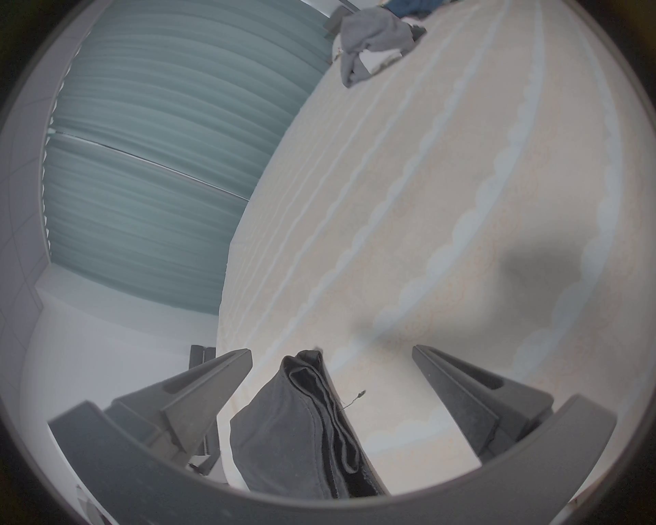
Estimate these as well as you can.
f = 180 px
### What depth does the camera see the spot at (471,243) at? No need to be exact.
9 cm

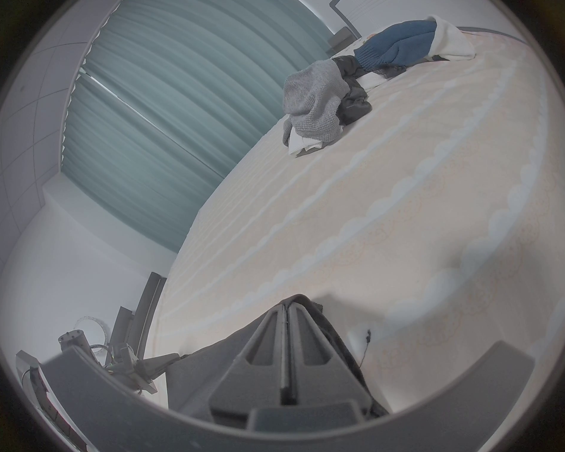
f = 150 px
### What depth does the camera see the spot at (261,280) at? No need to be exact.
18 cm

